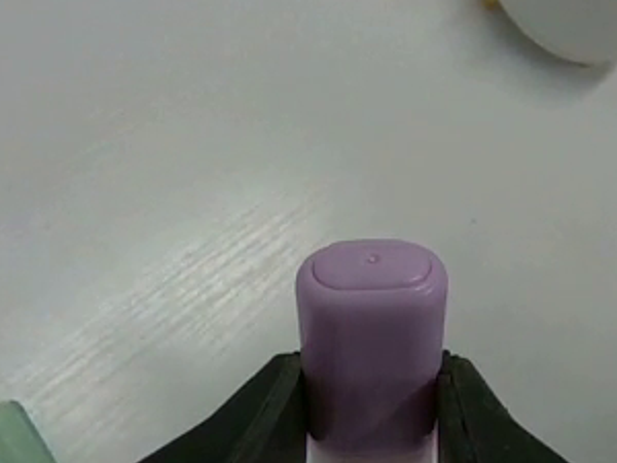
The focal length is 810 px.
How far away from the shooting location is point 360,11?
0.527 metres

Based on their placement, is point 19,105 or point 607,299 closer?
point 19,105

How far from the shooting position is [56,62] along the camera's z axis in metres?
0.440

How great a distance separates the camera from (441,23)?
21.64 inches

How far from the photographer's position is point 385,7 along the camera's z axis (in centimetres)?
53.6

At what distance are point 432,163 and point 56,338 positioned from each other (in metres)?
0.248

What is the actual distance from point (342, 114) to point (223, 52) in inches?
3.08

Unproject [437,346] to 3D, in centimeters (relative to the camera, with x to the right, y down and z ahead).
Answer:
(2.1, 1.8, 12.7)

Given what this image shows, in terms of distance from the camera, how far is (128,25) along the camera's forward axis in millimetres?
463

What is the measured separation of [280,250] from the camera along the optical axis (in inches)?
17.85

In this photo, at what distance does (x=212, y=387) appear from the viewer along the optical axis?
415 mm

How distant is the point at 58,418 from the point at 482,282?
25.6 cm

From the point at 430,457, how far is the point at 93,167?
0.322 meters

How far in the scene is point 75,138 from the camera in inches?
16.97

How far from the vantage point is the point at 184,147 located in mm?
452

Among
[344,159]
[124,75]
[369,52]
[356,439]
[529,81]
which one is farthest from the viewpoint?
[529,81]

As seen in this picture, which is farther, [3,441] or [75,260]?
[75,260]

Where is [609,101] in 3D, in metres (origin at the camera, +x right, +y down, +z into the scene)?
(0.227, -0.098, 0.591)

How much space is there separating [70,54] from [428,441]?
0.363 meters

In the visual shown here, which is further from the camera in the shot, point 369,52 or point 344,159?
point 369,52

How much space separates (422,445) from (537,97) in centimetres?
46.7

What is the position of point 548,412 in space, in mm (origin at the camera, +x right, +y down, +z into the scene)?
(149, 113, 484)

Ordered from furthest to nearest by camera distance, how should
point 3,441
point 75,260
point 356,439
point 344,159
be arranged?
point 344,159
point 75,260
point 3,441
point 356,439
